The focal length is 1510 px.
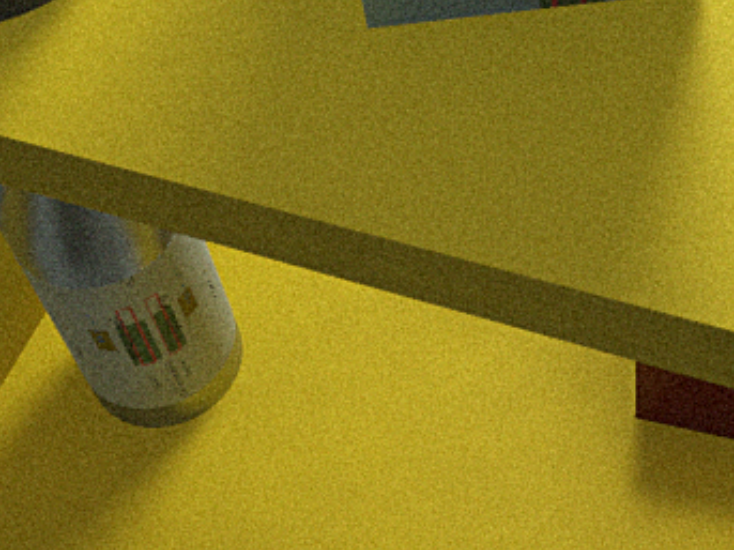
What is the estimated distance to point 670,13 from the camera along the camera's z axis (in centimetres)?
27.3

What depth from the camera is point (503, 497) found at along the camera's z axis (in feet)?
1.766

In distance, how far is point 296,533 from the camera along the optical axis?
0.542 m

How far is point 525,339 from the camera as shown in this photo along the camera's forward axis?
0.573 meters

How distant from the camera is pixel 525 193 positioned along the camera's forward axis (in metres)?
0.255
